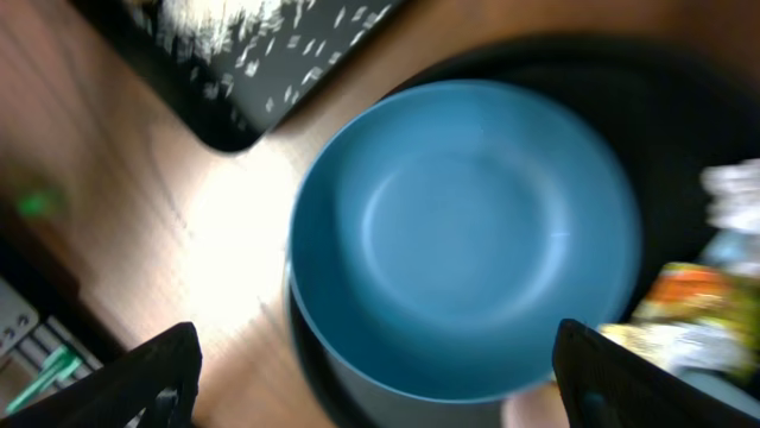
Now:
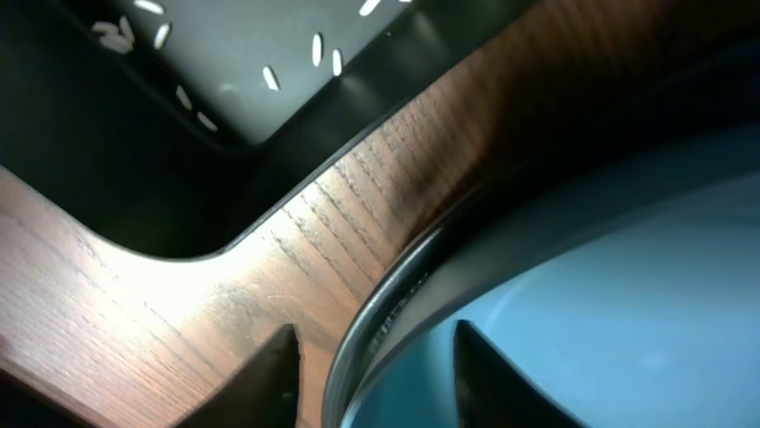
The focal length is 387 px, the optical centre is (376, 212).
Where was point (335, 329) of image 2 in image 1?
hidden
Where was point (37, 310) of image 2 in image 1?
[124, 246]
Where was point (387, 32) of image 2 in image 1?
[313, 87]
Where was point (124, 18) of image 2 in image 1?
[216, 84]
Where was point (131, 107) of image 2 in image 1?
[213, 115]
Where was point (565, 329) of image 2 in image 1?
[408, 227]
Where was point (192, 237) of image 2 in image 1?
[237, 149]
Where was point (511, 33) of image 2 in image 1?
[357, 87]
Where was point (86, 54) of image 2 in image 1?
[199, 96]
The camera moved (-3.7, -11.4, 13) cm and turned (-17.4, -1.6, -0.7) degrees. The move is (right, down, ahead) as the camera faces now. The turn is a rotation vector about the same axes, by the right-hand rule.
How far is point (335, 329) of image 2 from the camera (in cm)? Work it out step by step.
Match in image 1: hidden, so can't triangulate
Depth by eye ≈ 15.6 cm
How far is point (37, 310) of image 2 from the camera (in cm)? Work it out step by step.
Match in image 1: (124, 246)
Lens distortion: small
Without the rotation = (124, 246) rotated by (17.4, 1.6, 0.7) degrees = (134, 124)
Shift in y = 124 − 310 = -186 px
Pixels from centre = 124 − 212 = -88 px
Depth = (focal length × move down − pixels from centre × move ahead) / shift = (387 × (-11.4) − (-88) × 13) / (-186) = (-4411.8 − (-1144)) / (-186) = -3267.8 / (-186) = 17.6 cm
